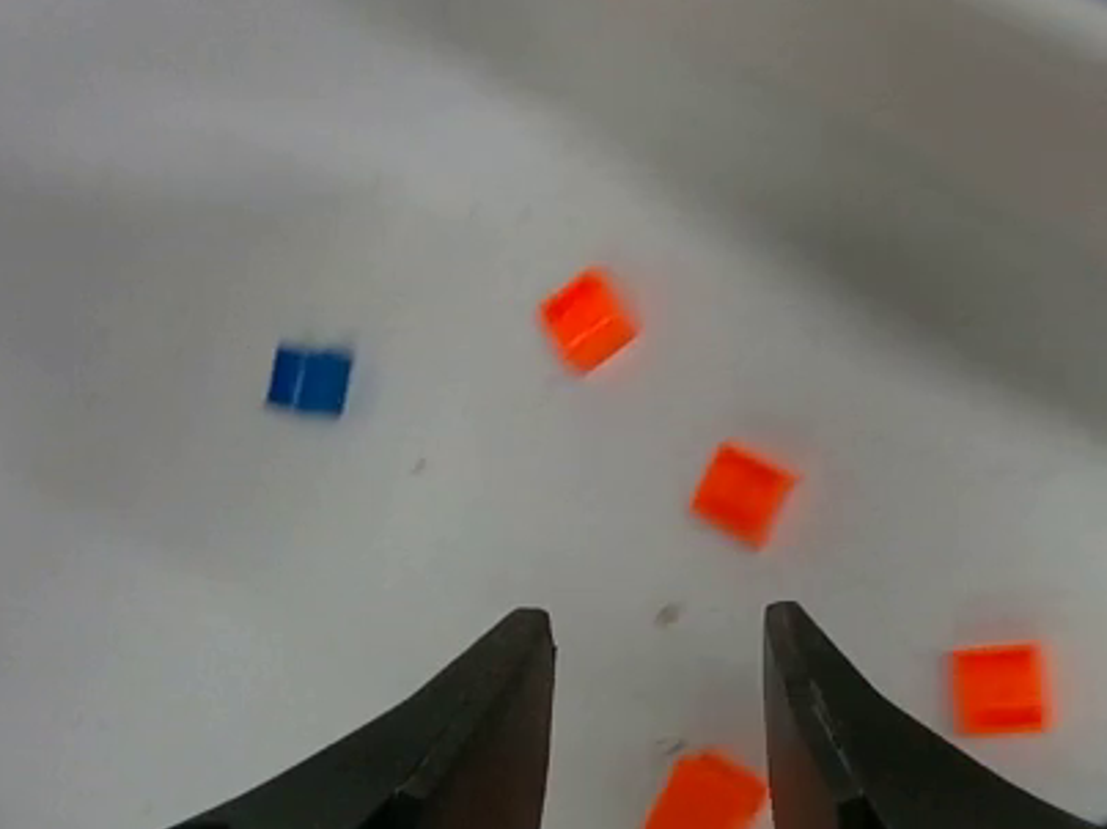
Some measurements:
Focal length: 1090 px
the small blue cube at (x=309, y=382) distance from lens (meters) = 0.257
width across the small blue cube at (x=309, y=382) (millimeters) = 19
